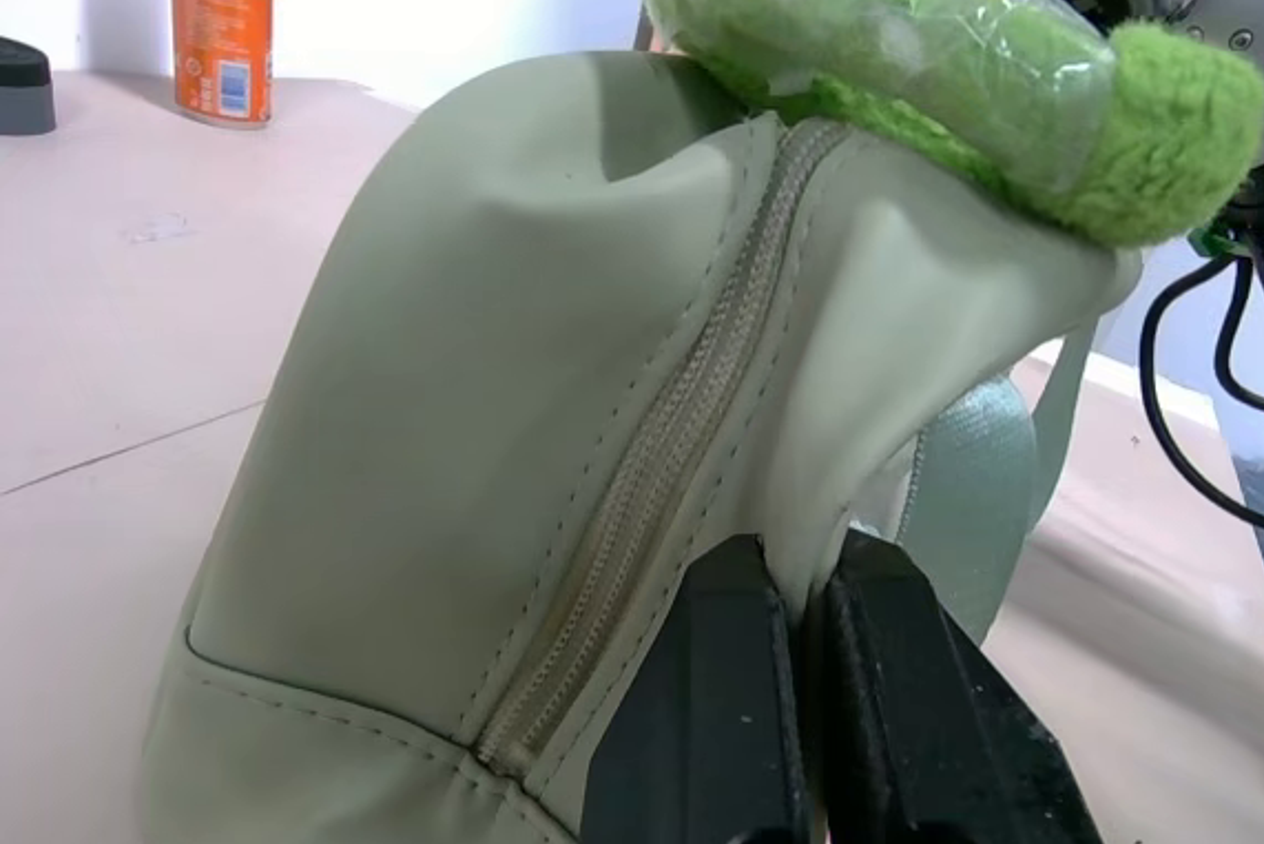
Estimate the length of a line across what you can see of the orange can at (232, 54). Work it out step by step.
Actual size: about 5.6 cm
Opposite edges: (175, 54), (268, 54)
Apparent size = 268 - 175 = 93 px
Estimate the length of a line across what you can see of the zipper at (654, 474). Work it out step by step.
Actual size: about 9.0 cm
Opposite edges: (502, 775), (832, 125)
Apparent size = sqrt((832 - 502)^2 + (775 - 125)^2) = 729 px
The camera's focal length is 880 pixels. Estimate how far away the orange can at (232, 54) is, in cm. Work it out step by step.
Distance = focal length * actual size / apparent size = 880 * 5.6 / 93 = 53.0 cm
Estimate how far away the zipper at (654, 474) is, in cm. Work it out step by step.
Distance = focal length * actual size / apparent size = 880 * 9.0 / 729 = 10.9 cm
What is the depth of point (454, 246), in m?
0.11
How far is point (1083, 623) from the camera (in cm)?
35.5
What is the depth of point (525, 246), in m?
0.11
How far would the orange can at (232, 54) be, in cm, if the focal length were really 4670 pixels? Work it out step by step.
Distance = focal length * actual size / apparent size = 4670 * 5.6 / 93 = 281.2 cm
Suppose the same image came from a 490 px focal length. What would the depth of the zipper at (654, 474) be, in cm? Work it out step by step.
Distance = focal length * actual size / apparent size = 490 * 9.0 / 729 = 6.0 cm
